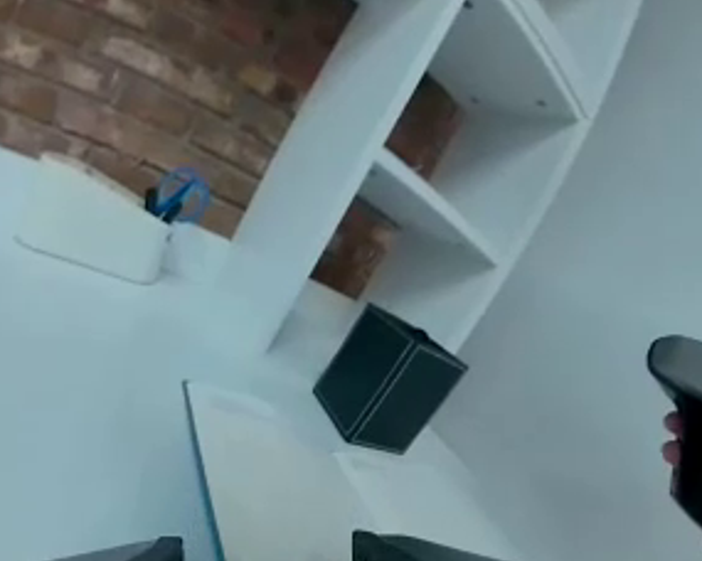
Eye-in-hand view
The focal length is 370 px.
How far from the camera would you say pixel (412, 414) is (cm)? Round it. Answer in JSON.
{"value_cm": 35}
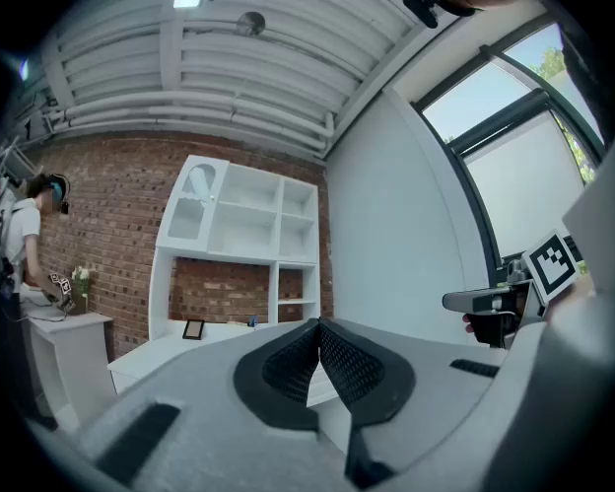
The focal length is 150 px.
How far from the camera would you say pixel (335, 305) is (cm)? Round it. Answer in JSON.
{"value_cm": 127}
